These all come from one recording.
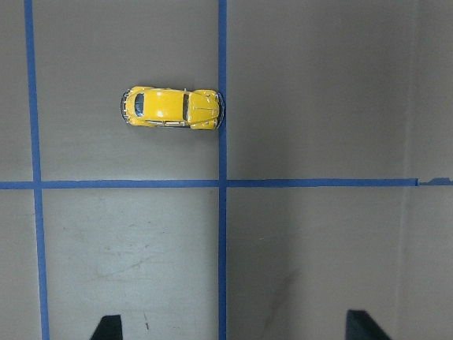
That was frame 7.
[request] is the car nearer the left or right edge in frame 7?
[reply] left
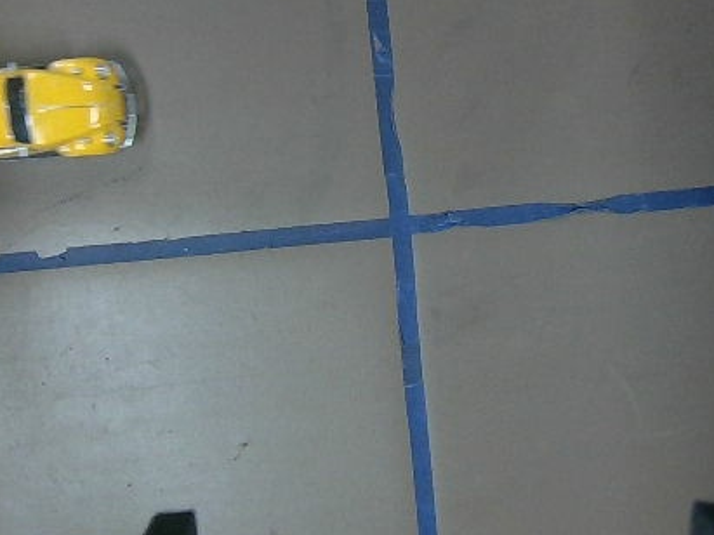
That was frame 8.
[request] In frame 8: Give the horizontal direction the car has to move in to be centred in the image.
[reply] right
